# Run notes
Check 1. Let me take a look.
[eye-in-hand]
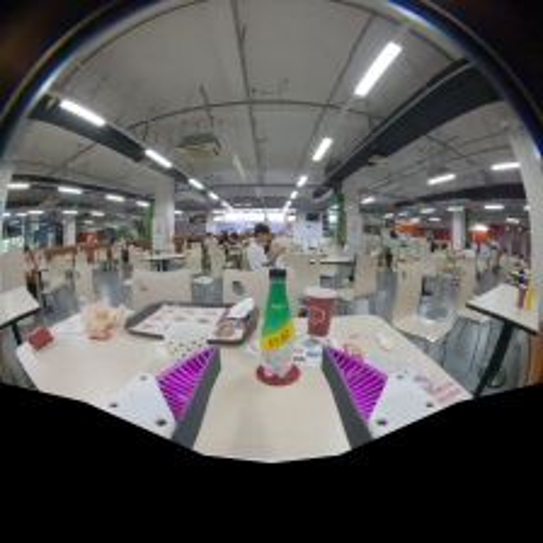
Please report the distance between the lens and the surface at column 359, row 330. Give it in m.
0.58
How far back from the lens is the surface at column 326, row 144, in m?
3.39
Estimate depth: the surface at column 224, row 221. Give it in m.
7.63
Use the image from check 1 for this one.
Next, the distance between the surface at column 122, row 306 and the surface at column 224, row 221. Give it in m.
7.44
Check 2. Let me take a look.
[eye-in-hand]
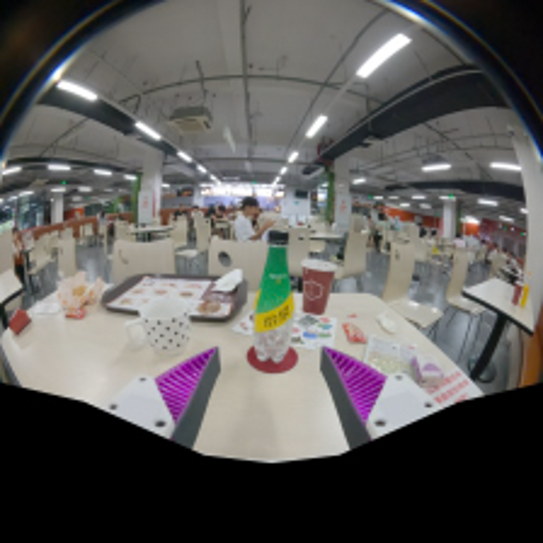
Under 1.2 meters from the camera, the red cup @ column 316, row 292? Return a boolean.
true
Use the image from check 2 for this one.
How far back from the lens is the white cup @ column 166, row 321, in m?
0.29
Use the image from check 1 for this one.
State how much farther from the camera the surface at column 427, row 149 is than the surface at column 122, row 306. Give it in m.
2.87
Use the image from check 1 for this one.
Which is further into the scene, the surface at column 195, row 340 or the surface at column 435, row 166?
surface at column 435, row 166
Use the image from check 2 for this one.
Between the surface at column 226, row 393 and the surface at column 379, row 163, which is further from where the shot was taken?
surface at column 379, row 163
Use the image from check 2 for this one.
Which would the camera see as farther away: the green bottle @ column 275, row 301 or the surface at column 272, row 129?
surface at column 272, row 129
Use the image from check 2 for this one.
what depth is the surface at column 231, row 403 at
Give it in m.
0.24
